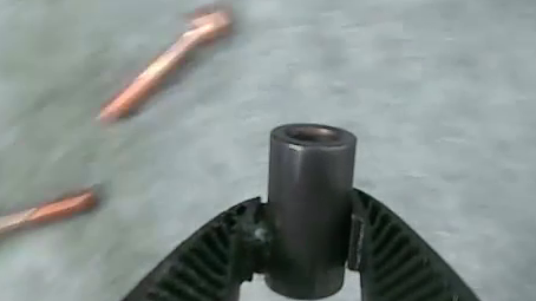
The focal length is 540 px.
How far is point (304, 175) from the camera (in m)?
0.114
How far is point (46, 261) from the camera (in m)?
0.279
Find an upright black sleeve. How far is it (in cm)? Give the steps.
Pixel: (311, 171)
Edge pixels: (265, 209), (350, 214)
Apparent span = √((350 − 265)² + (214 − 209)²) = 85 px
Actual span ≈ 1.9 cm
Distance = focal length × actual span ÷ apparent span = 540 × 1.9 ÷ 85 = 12.1 cm
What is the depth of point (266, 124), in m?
0.263
